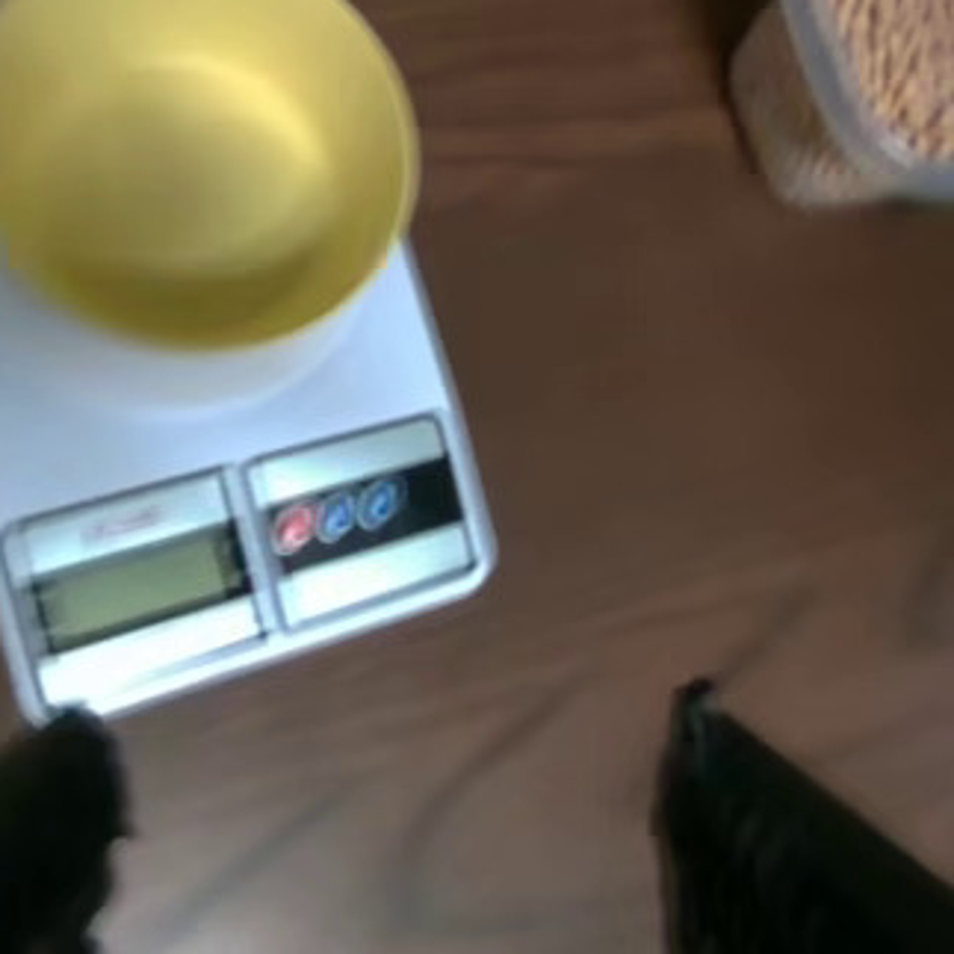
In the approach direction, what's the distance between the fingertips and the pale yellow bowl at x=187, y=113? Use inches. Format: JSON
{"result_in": 9.1}
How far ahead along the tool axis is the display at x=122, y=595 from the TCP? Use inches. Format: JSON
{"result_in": 6.4}
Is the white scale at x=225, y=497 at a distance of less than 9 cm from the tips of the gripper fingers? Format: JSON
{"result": false}
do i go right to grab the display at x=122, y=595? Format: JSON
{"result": false}
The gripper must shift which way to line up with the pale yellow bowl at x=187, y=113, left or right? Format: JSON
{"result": "left"}
